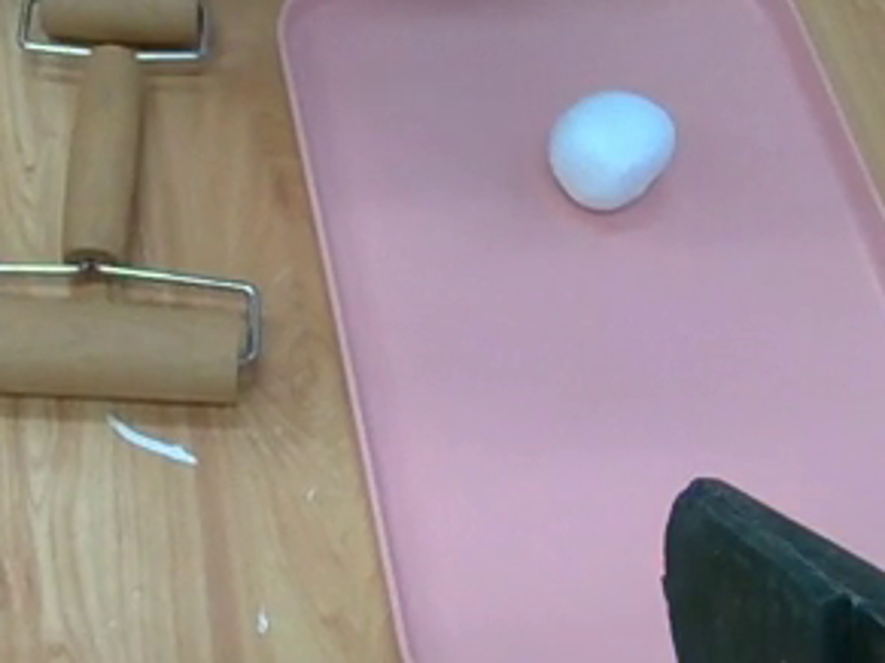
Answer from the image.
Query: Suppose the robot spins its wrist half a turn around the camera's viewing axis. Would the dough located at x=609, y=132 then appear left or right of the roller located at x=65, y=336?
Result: left
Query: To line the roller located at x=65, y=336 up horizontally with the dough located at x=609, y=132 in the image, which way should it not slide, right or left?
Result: left
